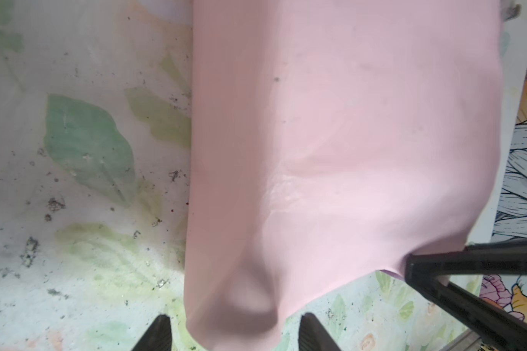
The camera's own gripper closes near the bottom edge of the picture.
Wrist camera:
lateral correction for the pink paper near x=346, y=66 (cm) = right by 3.4
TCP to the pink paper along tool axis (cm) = 2.1
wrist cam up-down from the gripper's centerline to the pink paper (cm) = up by 8.3
